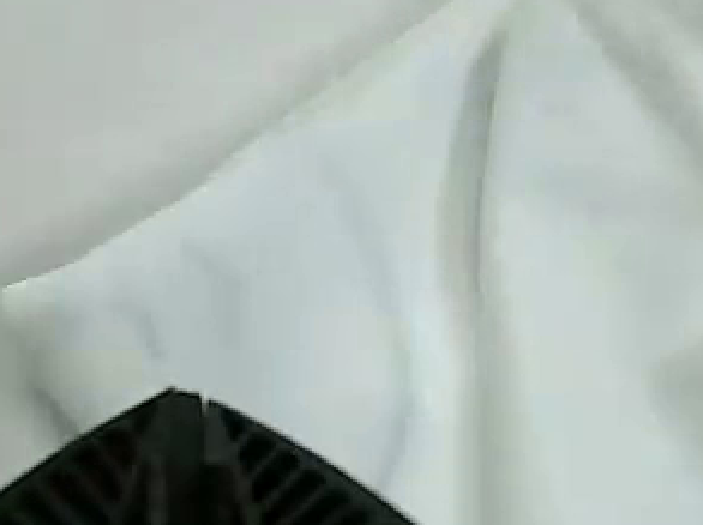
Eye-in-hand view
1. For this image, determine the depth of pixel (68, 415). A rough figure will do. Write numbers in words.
twenty centimetres
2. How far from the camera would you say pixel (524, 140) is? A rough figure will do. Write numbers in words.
nineteen centimetres
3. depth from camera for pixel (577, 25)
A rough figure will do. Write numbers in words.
nineteen centimetres
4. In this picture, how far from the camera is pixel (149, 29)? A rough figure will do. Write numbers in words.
nineteen centimetres
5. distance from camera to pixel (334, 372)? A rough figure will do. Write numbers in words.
twenty centimetres
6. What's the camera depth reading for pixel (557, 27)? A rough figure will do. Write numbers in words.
nineteen centimetres
